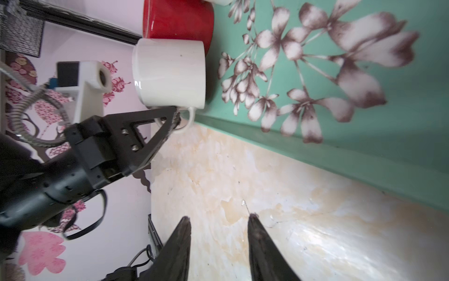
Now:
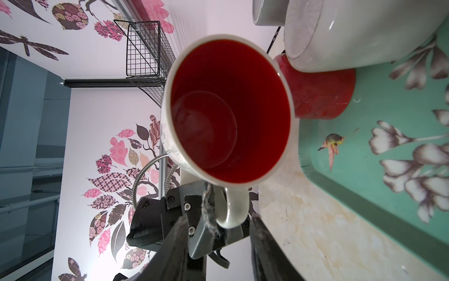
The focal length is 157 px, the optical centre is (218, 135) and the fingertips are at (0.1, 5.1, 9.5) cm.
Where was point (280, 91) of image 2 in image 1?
out of view
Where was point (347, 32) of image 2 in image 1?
out of view
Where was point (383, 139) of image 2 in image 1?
[223, 65]
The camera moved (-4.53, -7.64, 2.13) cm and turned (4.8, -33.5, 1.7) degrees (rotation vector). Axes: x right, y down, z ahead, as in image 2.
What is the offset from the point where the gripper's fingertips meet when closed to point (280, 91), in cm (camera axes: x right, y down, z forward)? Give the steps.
Match in image 1: out of view, so can't triangulate
Depth by eye ≈ 10.1 cm
Right of the camera ≈ 4.0 cm
Down from the camera ≈ -2.6 cm
Offset = (right, down, depth) - fingertips = (4.0, -2.6, 10.1) - (0.1, 5.1, 9.5) = (3.9, -7.7, 0.6) cm
Is that point where the fingertips would close? no
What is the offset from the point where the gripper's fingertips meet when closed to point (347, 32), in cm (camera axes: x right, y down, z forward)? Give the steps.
Match in image 1: out of view, so can't triangulate
Depth by eye ≈ 10.3 cm
Right of the camera ≈ 8.5 cm
Down from the camera ≈ -6.3 cm
Offset = (right, down, depth) - fingertips = (8.5, -6.3, 10.3) - (0.1, 5.1, 9.5) = (8.4, -11.4, 0.8) cm
Is that point where the fingertips would close? no
